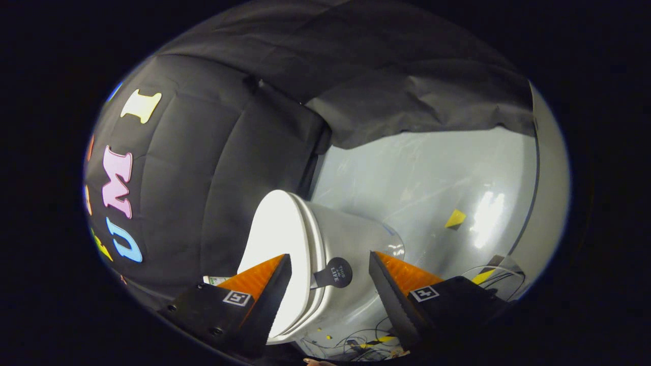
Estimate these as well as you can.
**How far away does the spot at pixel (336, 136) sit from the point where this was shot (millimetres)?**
The camera is 784mm from the spot at pixel (336, 136).

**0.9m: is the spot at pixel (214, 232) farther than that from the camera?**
no

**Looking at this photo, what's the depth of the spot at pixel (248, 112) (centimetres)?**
The spot at pixel (248, 112) sits about 55.4cm away.

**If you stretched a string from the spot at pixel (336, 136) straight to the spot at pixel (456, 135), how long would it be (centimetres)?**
It comes to 56.1cm.

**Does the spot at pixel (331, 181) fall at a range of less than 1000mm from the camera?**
yes

